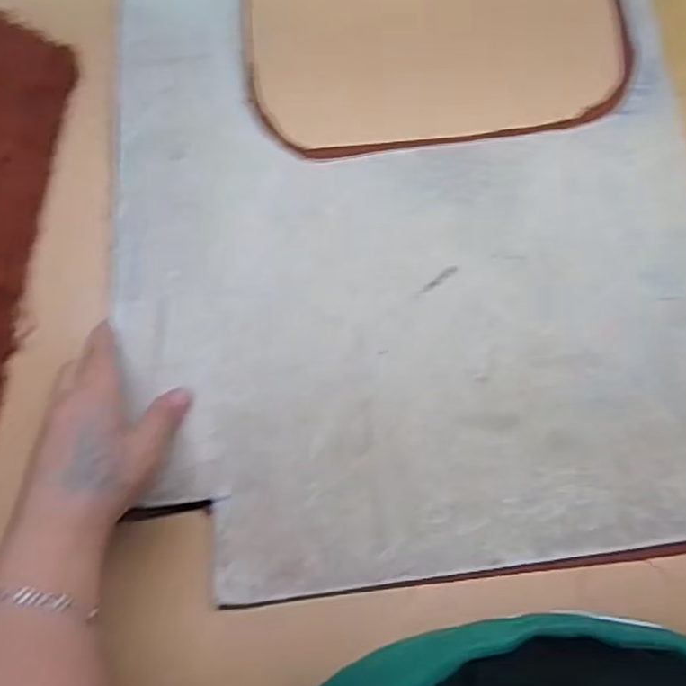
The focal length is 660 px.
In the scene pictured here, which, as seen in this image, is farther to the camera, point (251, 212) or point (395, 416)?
point (251, 212)

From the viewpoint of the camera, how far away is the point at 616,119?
1.408 feet

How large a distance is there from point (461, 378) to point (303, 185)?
166 mm

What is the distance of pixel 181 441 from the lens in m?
0.413

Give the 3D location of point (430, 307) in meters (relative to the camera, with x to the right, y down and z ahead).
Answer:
(0.058, -0.024, 0.418)

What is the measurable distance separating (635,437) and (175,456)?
27.4 cm

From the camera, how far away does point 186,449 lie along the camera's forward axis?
0.413 metres

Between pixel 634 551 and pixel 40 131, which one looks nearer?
pixel 634 551

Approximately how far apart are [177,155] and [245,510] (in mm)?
240

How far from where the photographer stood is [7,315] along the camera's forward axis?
450mm

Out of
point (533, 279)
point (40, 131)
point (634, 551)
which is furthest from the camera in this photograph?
point (40, 131)

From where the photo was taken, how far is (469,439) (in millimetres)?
395

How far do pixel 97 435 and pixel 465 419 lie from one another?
202 millimetres

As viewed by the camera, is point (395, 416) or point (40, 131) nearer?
point (395, 416)

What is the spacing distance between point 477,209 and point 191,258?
19.0 cm

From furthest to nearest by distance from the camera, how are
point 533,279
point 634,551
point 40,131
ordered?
point 40,131, point 533,279, point 634,551

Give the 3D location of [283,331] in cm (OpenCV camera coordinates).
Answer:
(-3.4, -0.9, 42.5)

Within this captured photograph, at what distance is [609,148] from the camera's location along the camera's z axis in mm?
425

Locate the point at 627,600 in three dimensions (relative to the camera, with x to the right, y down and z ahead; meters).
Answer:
(0.159, 0.140, 0.356)

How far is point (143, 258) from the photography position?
0.443 meters

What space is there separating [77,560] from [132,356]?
0.129 meters

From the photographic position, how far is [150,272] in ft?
1.446

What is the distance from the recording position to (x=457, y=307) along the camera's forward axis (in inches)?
16.38
